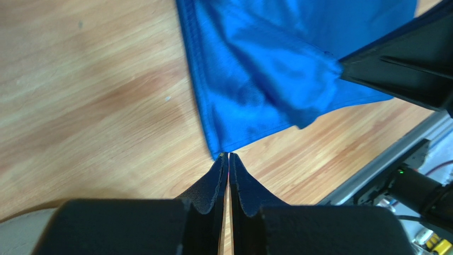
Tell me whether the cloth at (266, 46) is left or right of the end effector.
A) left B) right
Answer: B
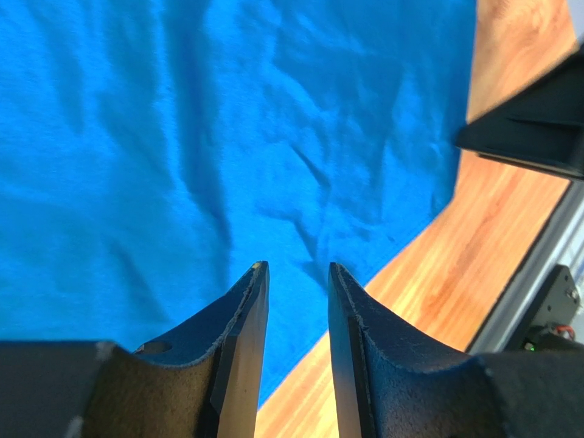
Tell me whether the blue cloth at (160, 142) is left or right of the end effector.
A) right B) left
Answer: B
